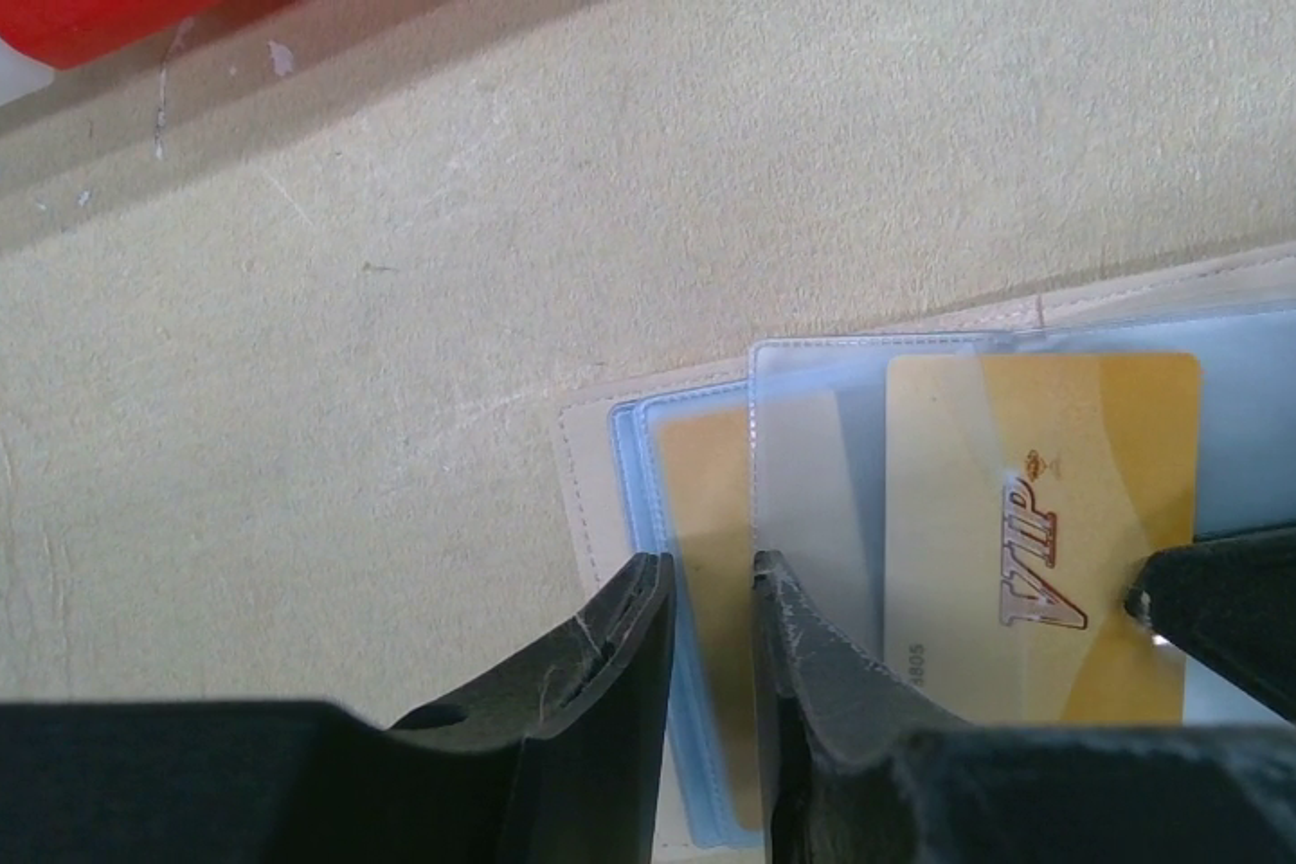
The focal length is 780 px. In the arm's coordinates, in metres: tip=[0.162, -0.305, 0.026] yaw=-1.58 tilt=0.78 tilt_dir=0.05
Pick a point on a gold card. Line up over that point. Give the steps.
Gold card: at (1039, 494)
Spot straight below the gripper: (712, 567)
Error right in the image ≈ 0.059 m
Error up in the image ≈ 0.016 m
Image right, in the arm's axes = (cos(yaw), sin(yaw)) = (cos(-1.58), sin(-1.58)) = (-0.009, -1.000)
Image up, in the arm's axes = (-sin(yaw), cos(yaw)) = (1.000, -0.009)
Move = error right × image right + error up × image up = 0.059 × (-0.009, -1.000) + 0.016 × (1.000, -0.009) = (0.015, -0.059) m
Goal = tip + move = (0.162, -0.305) + (0.015, -0.059) = (0.177, -0.364) m
Length of the move = √(0.015² + (-0.059)²) = 0.061 m
Lined up already (within 0.02 m)? 0.061 ≥ 0.02, so no
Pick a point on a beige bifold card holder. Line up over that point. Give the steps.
Beige bifold card holder: at (810, 450)
Spot straight below the gripper: (712, 567)
Error right in the image ≈ 0.019 m
Error up in the image ≈ 0.022 m
Image right, in the arm's axes = (cos(yaw), sin(yaw)) = (cos(-1.58), sin(-1.58)) = (-0.009, -1.000)
Image up, in the arm's axes = (-sin(yaw), cos(yaw)) = (1.000, -0.009)
Move = error right × image right + error up × image up = 0.019 × (-0.009, -1.000) + 0.022 × (1.000, -0.009) = (0.022, -0.019) m
Goal = tip + move = (0.162, -0.305) + (0.022, -0.019) = (0.184, -0.324) m
Length of the move = √(0.022² + (-0.019)²) = 0.029 m
Lined up already (within 0.02 m)? 0.029 ≥ 0.02, so no
